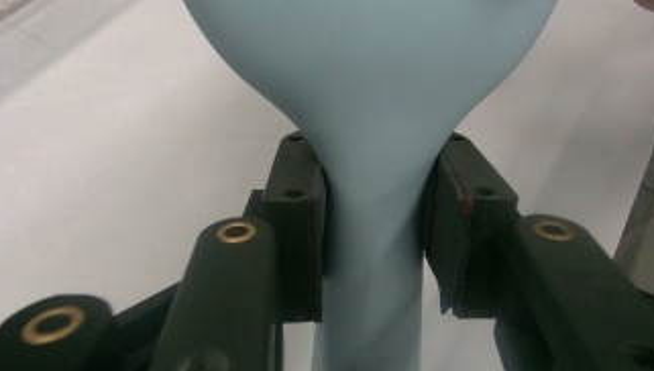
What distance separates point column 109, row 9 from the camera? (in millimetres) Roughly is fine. 245 mm
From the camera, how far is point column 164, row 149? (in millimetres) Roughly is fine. 202 mm
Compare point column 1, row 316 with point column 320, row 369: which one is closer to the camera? point column 320, row 369
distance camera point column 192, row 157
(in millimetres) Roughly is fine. 200 mm
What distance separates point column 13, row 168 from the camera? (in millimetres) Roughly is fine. 198 mm
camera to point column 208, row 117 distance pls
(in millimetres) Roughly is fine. 211 mm
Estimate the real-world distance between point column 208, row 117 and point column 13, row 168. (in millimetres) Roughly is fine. 86 mm
